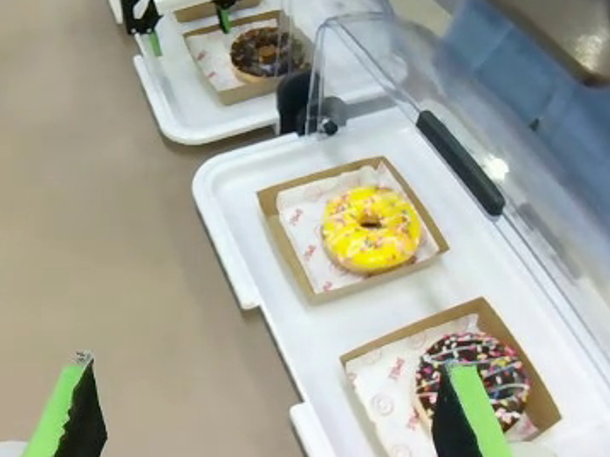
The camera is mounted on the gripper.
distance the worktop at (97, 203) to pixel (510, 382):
435 millimetres
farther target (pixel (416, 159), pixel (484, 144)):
pixel (416, 159)
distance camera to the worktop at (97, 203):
617 millimetres
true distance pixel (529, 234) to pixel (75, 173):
485 millimetres
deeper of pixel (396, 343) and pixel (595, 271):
pixel (396, 343)
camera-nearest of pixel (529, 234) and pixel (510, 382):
pixel (529, 234)
